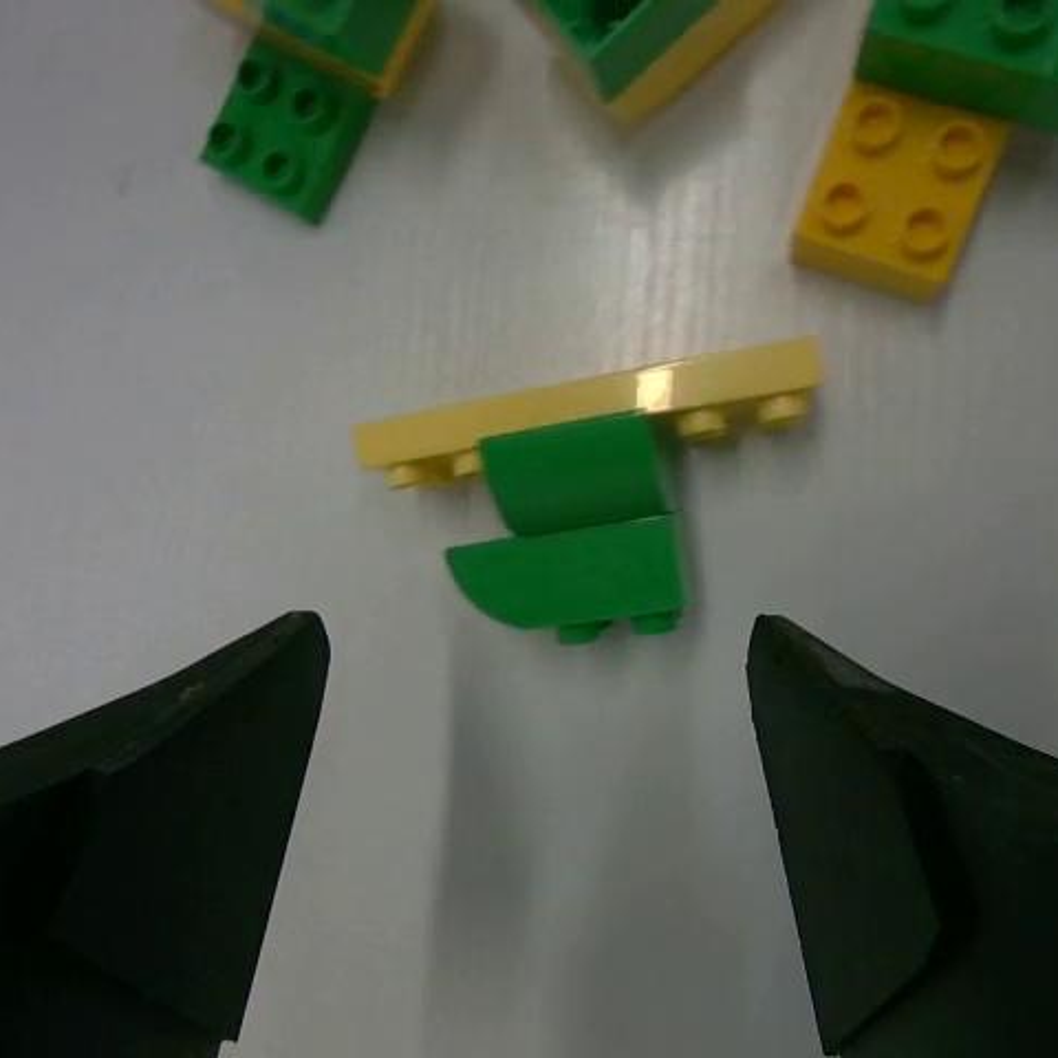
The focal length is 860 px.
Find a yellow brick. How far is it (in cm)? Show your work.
Position in the image: (884, 221)
Endpoints: (823, 161), (973, 220)
Size in pixels = sqrt((973 - 823)^2 + (220 - 161)^2) = 161 px
Physical size ≈ 3.1 cm
Depth = focal length * physical size / size in pixels = 860 * 3.1 / 161 = 16.6 cm
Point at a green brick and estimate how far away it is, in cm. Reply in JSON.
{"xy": [1041, 65], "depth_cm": 14.5}
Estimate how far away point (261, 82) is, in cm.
20.0
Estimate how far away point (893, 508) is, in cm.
18.6
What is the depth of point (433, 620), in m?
0.21
